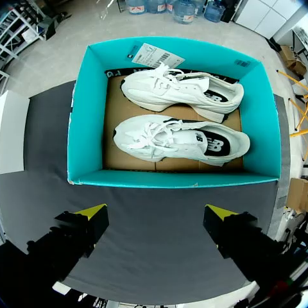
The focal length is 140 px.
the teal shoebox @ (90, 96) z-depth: 24.8 centimetres
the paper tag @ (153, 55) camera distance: 25.0 centimetres
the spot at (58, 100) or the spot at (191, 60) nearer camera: the spot at (191, 60)
